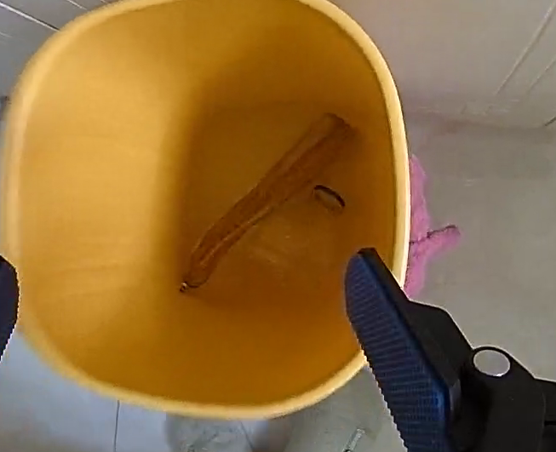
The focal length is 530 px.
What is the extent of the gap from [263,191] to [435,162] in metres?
0.336

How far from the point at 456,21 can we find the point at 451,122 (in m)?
0.417

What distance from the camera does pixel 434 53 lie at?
1.090ft

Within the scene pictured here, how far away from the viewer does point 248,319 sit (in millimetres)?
402

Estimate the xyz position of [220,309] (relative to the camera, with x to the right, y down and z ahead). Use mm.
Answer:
(-44, 67, 413)

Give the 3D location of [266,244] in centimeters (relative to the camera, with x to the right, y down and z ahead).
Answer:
(-0.9, 1.5, 42.6)

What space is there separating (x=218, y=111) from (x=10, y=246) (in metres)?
0.221

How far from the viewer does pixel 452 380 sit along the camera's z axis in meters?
0.084

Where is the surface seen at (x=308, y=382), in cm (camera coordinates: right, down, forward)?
(1.7, 7.7, 25.0)

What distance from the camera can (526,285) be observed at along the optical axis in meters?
0.648

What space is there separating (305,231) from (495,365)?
1.121 ft

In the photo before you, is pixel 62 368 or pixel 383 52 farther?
pixel 383 52

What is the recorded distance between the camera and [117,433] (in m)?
0.811

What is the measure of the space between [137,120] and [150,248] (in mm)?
103

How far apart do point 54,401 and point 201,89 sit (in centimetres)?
71.0

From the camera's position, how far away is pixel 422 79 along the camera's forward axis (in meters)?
0.410

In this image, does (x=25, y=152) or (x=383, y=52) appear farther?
(x=383, y=52)

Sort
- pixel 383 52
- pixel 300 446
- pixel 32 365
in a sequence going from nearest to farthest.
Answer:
pixel 383 52 → pixel 300 446 → pixel 32 365

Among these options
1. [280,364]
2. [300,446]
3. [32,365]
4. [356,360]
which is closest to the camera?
[356,360]

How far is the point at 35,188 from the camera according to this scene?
27.6 centimetres

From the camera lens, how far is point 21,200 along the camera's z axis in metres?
0.267

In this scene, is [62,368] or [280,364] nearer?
[62,368]

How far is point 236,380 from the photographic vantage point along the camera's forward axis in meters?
0.282
